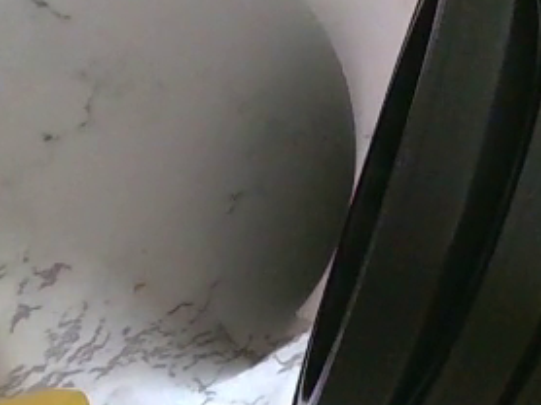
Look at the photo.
Give the depth of point column 522, row 174 relative to the camera. [cm] Round it. Answer: 8 centimeters
Give the depth of point column 63, row 238 relative to the camera. [cm] Round it. Answer: 10 centimeters
Give the depth of point column 473, row 287 relative to the camera. [cm] Round it. Answer: 9 centimeters
Give the depth of point column 24, row 129 relative to the camera. [cm] Round it. Answer: 9 centimeters
Give the depth of point column 111, row 147 relative to the camera. [cm] Round it. Answer: 11 centimeters
